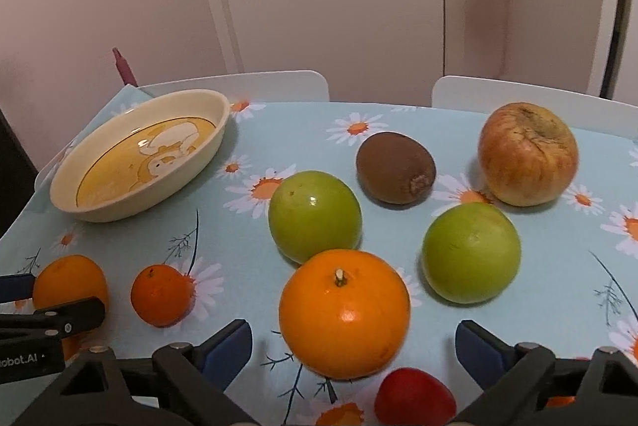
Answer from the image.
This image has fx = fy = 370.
From the image, the width of the large orange @ (344,305) is estimated at 5.7 cm.
The kiwi is roughly 5.7 cm across.
In this photo, of the red cherry tomato @ (410,396) and the kiwi, the more distant one is the kiwi.
